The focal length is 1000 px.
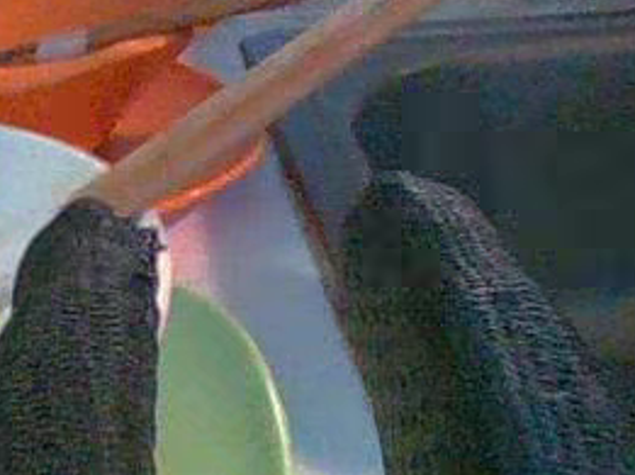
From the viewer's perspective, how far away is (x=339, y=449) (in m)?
0.233

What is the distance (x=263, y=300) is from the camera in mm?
293

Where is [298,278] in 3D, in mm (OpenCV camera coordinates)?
(-7, 13, 304)

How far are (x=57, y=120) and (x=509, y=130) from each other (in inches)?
10.77

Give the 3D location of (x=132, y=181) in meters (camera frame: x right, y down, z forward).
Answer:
(-0.033, -0.010, 0.171)

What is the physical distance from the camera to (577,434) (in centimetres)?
6.7

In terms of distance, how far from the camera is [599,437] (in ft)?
0.222

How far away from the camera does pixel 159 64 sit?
0.324m

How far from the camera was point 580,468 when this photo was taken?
0.215 feet

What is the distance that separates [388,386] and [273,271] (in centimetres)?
22.1

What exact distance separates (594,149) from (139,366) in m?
0.483

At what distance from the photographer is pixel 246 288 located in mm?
298

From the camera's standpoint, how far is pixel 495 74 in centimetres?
50.1

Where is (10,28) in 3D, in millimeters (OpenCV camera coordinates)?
(-135, -92, 412)

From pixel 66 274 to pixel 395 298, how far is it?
1.14 inches

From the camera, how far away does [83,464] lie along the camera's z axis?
63 millimetres
